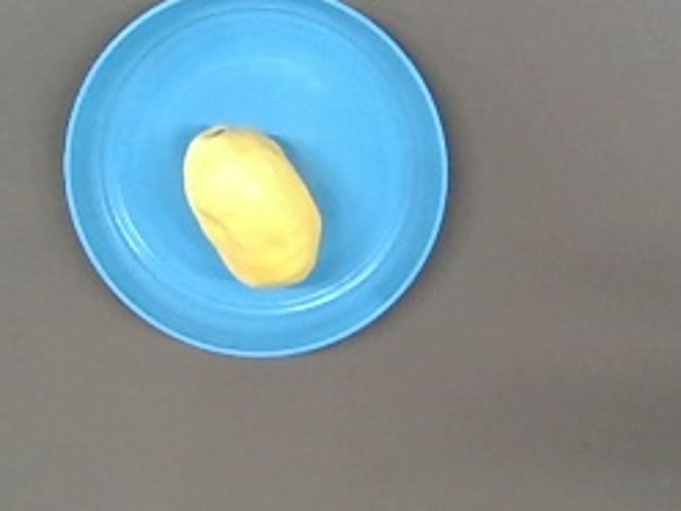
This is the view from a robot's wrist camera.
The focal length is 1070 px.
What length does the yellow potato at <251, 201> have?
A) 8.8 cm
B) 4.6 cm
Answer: A)
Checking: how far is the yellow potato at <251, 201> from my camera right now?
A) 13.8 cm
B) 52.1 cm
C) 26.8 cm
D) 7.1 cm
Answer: B)
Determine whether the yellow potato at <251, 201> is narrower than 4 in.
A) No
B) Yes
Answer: B)
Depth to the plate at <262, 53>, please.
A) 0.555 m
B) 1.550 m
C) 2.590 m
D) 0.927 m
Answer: A)
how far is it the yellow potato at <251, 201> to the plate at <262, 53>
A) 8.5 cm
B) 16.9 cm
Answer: A)
